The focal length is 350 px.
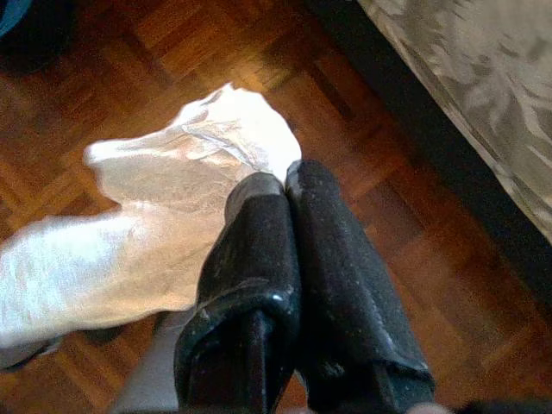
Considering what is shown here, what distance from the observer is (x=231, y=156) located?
109 millimetres

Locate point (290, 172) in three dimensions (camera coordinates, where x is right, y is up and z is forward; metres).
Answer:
(0.004, 0.008, 0.085)

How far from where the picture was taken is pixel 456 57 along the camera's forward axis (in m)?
0.423

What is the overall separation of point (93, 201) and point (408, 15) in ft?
2.053

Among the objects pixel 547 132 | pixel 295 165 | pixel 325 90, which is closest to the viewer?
pixel 295 165

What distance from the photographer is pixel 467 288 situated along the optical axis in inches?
28.85

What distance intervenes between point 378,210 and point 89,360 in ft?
2.072

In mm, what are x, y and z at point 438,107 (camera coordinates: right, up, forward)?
(304, 180, 643)

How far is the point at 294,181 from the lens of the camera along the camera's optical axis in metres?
0.079

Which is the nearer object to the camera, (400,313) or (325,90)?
(400,313)

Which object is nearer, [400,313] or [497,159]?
[400,313]

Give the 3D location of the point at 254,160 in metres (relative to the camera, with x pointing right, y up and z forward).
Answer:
(-0.006, 0.013, 0.102)

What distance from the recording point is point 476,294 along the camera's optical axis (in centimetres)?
73.8

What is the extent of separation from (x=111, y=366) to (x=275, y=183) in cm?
74.3

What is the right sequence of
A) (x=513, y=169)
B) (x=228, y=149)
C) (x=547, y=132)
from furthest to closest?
(x=513, y=169)
(x=547, y=132)
(x=228, y=149)

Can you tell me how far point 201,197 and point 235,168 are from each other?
25mm

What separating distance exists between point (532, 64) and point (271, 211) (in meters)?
0.395

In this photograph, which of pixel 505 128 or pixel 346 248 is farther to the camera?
pixel 505 128

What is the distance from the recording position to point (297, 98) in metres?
0.674

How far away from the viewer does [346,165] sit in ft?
2.220

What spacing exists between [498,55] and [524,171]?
0.173 meters

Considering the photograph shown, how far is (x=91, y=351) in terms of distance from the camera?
0.671 metres

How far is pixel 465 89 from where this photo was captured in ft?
1.478
